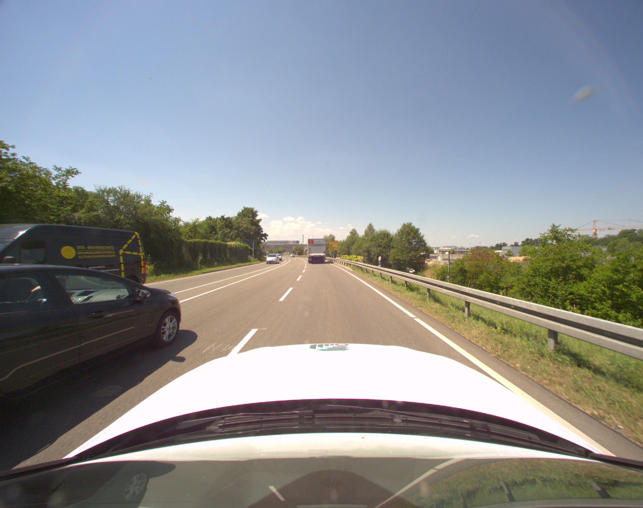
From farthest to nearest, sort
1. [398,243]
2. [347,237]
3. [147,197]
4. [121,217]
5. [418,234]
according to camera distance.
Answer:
[347,237], [398,243], [418,234], [147,197], [121,217]

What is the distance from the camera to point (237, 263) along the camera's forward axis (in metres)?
34.9

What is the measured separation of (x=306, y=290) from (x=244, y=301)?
9.30 ft

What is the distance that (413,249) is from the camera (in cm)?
3653

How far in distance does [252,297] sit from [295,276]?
7159 millimetres

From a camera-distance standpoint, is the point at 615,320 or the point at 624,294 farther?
the point at 615,320

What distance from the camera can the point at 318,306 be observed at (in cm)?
691

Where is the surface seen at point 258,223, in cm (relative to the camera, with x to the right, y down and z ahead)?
(-1503, -633, 5387)

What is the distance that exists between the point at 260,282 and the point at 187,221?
109 feet

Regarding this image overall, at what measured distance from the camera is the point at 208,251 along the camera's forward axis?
2819 centimetres

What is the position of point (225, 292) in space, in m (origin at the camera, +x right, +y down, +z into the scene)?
(-4.02, 1.58, 9.62)

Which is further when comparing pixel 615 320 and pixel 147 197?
pixel 147 197

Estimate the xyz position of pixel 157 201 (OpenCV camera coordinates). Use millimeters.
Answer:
(-15690, -4673, 22461)

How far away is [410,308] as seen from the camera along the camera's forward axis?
6.38 metres

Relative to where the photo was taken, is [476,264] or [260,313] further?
[476,264]

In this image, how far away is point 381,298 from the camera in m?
7.77

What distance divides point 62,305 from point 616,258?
17827mm

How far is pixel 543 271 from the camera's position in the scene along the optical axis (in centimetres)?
1460

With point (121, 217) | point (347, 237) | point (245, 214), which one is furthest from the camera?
point (347, 237)

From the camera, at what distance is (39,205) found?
36.8 feet

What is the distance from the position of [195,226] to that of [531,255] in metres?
41.2

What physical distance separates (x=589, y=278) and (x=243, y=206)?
5375cm

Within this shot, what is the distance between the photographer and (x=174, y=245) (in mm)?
21029
